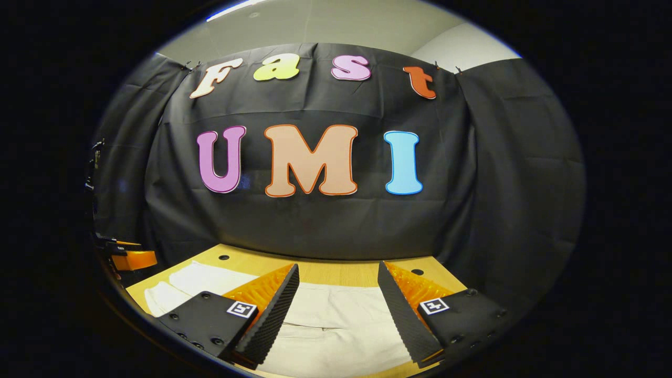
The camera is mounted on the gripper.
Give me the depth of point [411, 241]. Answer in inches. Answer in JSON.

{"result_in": 26.4}

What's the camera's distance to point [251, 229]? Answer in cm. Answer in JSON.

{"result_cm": 65.5}

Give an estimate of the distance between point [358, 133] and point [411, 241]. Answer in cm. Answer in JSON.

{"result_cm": 56.7}

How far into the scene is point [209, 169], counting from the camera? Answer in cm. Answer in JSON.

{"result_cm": 53.7}

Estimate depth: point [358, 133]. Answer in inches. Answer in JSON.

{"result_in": 24.3}

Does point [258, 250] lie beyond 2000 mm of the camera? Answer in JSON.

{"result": false}

